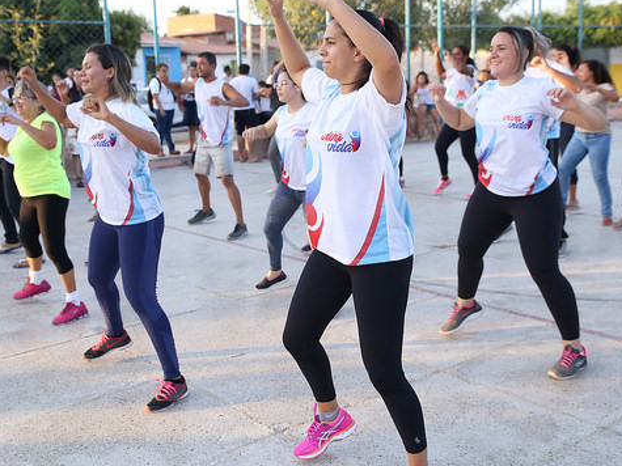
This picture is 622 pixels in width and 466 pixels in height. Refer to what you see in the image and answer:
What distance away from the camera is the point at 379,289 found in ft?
8.54

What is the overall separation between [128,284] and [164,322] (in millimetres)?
273

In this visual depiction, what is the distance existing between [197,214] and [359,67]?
6.20m

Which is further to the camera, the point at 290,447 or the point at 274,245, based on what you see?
the point at 274,245

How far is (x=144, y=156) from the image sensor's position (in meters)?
3.92

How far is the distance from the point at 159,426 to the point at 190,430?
0.17 m

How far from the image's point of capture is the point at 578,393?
3688 millimetres

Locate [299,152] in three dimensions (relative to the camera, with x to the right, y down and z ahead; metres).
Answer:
(-0.10, -0.65, 5.69)

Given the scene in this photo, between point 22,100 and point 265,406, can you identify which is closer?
point 265,406

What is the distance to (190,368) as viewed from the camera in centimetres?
415

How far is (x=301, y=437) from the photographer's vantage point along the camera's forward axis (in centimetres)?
328

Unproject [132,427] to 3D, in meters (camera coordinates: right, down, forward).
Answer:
(-0.87, 0.95, 3.43)

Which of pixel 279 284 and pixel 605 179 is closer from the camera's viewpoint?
pixel 279 284

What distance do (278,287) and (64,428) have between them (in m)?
2.60

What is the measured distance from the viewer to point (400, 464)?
9.97 feet

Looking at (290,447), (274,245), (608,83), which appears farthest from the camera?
(608,83)

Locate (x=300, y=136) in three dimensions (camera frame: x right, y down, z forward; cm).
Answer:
(-9, -78, 569)

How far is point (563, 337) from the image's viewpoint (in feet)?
13.0

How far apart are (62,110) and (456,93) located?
6290 millimetres

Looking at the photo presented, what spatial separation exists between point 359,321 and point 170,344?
1388 mm

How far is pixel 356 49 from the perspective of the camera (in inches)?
102

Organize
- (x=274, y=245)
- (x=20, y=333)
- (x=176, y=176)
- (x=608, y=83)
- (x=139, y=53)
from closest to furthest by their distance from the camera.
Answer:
(x=20, y=333), (x=274, y=245), (x=608, y=83), (x=176, y=176), (x=139, y=53)

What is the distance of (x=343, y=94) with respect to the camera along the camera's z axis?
106 inches
